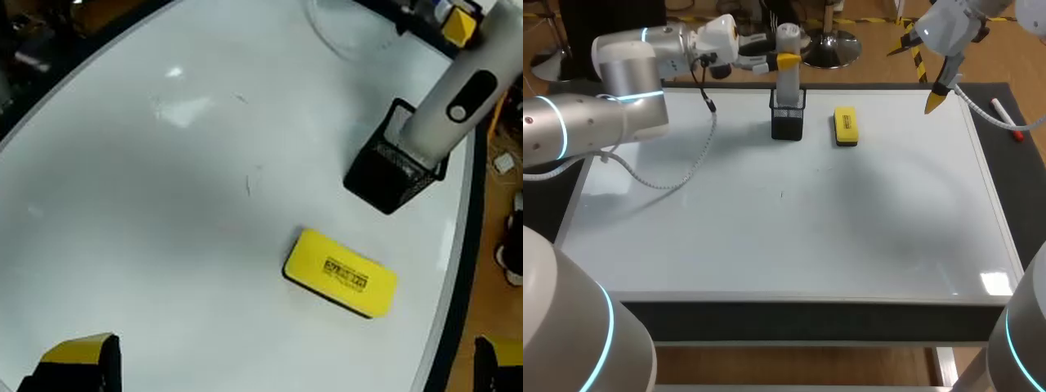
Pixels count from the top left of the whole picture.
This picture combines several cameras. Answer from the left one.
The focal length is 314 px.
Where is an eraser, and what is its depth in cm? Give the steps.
Pixel: (339, 270)
Opposite edges: (329, 301), (354, 251)
Size in the image = sqrt((354 - 329)^2 + (301 - 251)^2) = 56 px
Physical size: about 5.4 cm
Depth = focal length * physical size / size in the image = 314 * 5.4 / 56 = 30.3 cm
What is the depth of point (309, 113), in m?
0.399
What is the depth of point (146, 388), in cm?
22.0
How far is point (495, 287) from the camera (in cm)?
134.5
